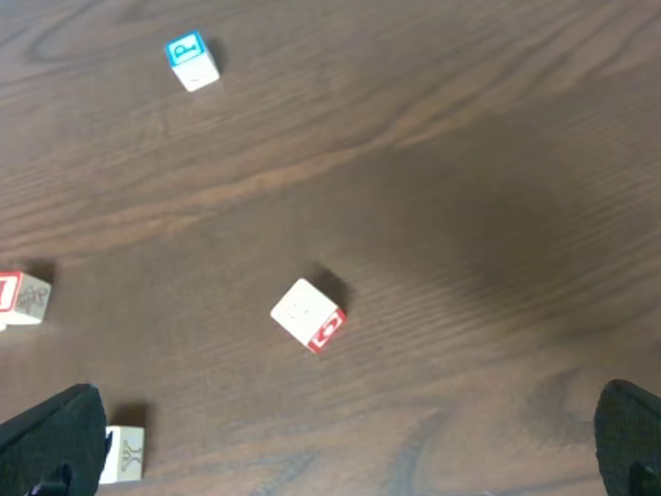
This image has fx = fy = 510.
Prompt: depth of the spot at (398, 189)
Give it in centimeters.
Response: The camera is 35.3 centimeters from the spot at (398, 189).

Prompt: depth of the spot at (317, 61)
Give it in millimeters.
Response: That's 413 millimeters.

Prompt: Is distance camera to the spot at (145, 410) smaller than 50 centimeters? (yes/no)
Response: yes

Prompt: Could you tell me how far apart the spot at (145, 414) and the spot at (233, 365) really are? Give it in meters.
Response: The distance is about 0.065 meters.

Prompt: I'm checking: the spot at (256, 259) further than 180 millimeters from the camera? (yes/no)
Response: yes

